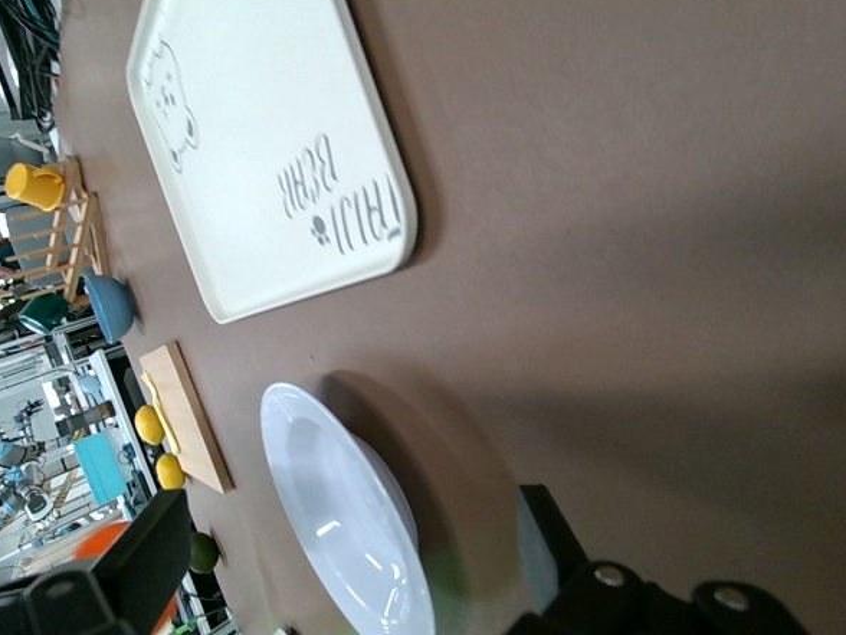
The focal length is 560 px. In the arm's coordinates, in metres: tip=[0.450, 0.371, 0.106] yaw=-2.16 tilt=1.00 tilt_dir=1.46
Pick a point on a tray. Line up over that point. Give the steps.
Tray: pixel (265, 130)
Where the gripper would land: (583, 361)
Offset right in the picture ≈ -0.252 m
Offset up in the picture ≈ 0.044 m
Picture right, in the arm's axes = (cos(yaw), sin(yaw)) = (cos(-2.16), sin(-2.16)) = (-0.556, -0.831)
Picture up, in the arm's axes = (-sin(yaw), cos(yaw)) = (0.831, -0.556)
Move = offset right × picture right + offset up × picture up = -0.252 × (-0.556, -0.831) + 0.044 × (0.831, -0.556) = (0.177, 0.185) m
New position = tip + move = (0.450, 0.371) + (0.177, 0.185) = (0.627, 0.556) m
Length of the move = √(0.177² + 0.185²) = 0.256 m
Lined up already (within 0.02 m)? 0.256 ≥ 0.02, so no
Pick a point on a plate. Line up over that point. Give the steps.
Plate: pixel (338, 521)
Where the gripper would land: (583, 361)
Offset right in the picture ≈ -0.180 m
Offset up in the picture ≈ -0.265 m
Picture right, in the arm's axes = (cos(yaw), sin(yaw)) = (cos(-2.16), sin(-2.16)) = (-0.556, -0.831)
Picture up, in the arm's axes = (-sin(yaw), cos(yaw)) = (0.831, -0.556)
Move = offset right × picture right + offset up × picture up = -0.180 × (-0.556, -0.831) + (-0.265) × (0.831, -0.556) = (-0.120, 0.297) m
New position = tip + move = (0.450, 0.371) + (-0.120, 0.297) = (0.330, 0.668) m
Length of the move = √((-0.120)² + 0.297²) = 0.320 m
Lined up already (within 0.02 m)? 0.320 ≥ 0.02, so no
